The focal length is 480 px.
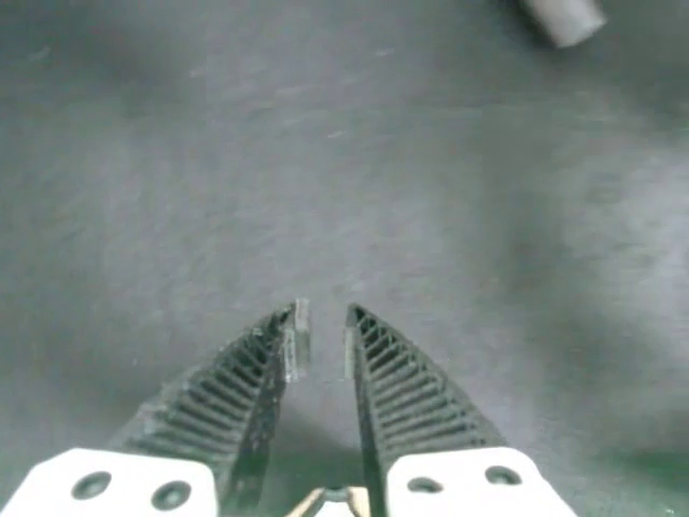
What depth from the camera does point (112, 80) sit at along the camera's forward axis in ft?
0.62

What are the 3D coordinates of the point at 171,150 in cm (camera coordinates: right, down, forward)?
(-7.1, -4.4, 19.9)

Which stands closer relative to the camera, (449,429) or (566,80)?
(449,429)

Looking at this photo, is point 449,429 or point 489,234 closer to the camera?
point 449,429

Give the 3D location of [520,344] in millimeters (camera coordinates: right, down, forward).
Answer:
(83, 41, 231)

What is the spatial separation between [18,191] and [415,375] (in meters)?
0.19

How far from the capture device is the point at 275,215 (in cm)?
20.9

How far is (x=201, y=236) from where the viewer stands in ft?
0.70

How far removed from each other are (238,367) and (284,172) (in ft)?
0.37

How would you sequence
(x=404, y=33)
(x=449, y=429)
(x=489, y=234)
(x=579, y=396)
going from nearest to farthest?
(x=449, y=429) < (x=404, y=33) < (x=489, y=234) < (x=579, y=396)

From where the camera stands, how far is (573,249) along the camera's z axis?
21.3 cm

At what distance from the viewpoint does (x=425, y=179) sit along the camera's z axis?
202mm

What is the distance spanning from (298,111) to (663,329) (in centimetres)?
19.3

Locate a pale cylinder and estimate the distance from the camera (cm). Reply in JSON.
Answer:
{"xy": [562, 18], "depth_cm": 17.1}

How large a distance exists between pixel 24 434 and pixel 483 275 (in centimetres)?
24.9

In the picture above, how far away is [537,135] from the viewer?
0.20m

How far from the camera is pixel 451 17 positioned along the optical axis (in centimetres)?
17.9

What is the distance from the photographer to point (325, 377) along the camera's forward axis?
0.786 feet
